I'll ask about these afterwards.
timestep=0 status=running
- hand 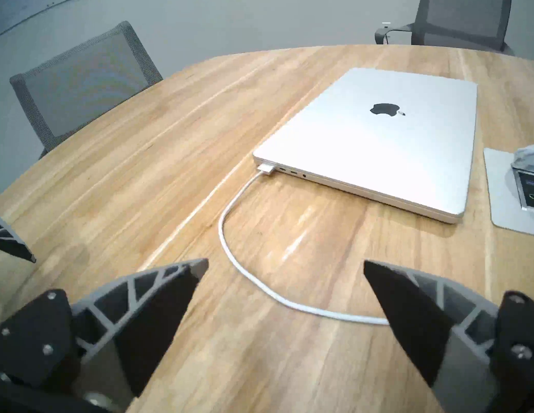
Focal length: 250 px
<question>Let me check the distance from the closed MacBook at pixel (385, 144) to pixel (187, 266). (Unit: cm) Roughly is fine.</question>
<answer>roughly 24 centimeters</answer>
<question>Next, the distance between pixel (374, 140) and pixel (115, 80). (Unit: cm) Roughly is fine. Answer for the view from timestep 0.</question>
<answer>Looks like 90 centimeters.</answer>
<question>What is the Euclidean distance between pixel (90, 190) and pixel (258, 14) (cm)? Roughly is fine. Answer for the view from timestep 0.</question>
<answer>Just about 266 centimeters.</answer>
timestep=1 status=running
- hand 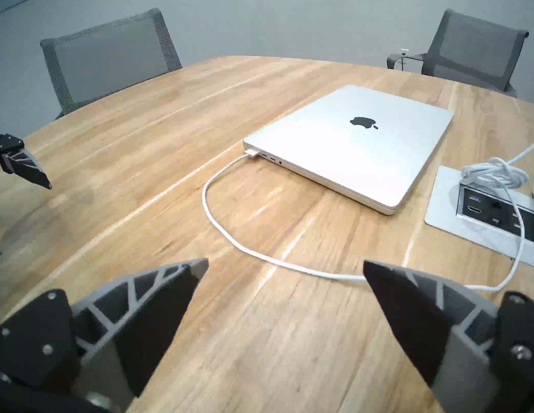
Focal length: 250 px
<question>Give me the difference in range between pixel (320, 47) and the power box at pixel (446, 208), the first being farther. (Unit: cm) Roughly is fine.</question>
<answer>It's 203 centimeters deeper.</answer>
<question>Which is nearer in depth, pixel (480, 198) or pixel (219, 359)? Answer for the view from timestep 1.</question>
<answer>Pixel (219, 359) is in front.</answer>
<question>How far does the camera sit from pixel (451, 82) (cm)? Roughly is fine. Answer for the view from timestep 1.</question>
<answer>It's about 57 centimeters away.</answer>
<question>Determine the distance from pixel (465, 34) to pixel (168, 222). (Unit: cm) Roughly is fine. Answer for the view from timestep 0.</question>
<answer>The distance is about 138 centimeters.</answer>
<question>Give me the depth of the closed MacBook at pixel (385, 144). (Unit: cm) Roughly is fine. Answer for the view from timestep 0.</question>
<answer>About 26 centimeters from the camera.</answer>
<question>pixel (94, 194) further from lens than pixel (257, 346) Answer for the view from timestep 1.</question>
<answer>yes</answer>
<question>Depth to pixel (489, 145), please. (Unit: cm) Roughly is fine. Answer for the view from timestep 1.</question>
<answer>About 34 centimeters from the camera.</answer>
